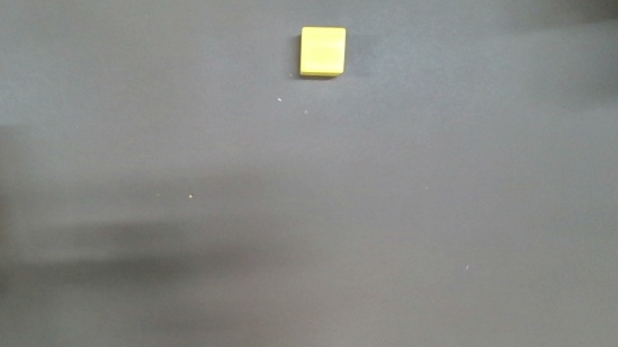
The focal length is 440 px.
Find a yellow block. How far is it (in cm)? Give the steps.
Location: (323, 42)
Edge pixels: (323, 27), (323, 76)
Apparent size = 76 − 27 = 49 px
Physical size ≈ 5.3 cm
Depth = focal length × physical size / apparent size = 440 × 5.3 / 49 = 47.6 cm
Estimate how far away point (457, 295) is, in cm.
61.0
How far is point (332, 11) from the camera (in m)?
0.527
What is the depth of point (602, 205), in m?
0.578
